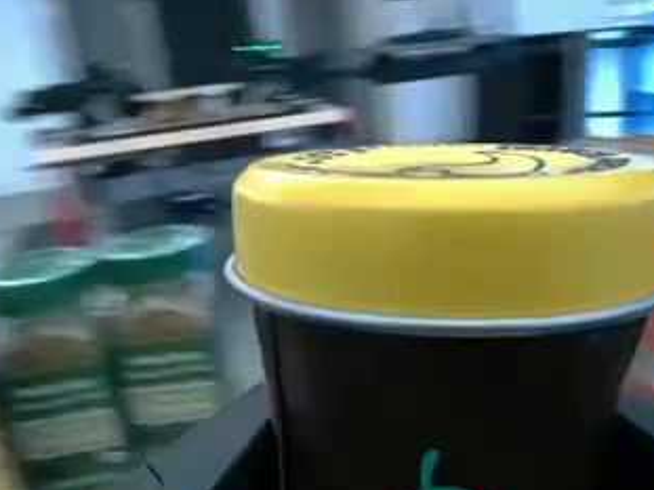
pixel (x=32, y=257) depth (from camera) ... 28.1 cm
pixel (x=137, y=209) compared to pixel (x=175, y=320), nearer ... Pixel (x=175, y=320)
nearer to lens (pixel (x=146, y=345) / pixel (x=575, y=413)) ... Pixel (x=575, y=413)
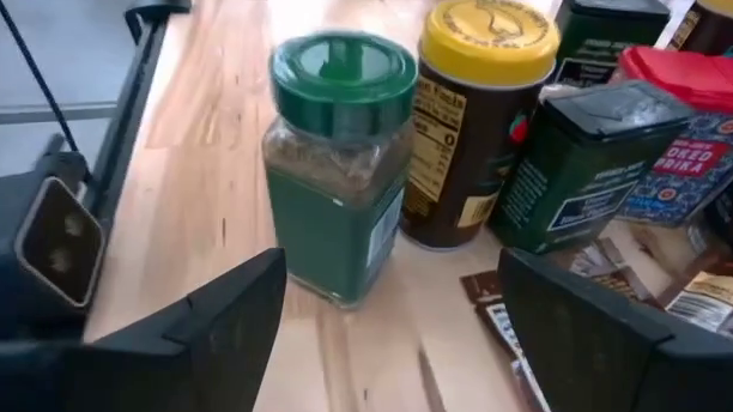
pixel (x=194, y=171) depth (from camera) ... 23.0 cm
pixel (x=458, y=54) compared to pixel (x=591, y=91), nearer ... Pixel (x=458, y=54)
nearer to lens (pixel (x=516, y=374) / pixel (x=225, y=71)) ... Pixel (x=516, y=374)
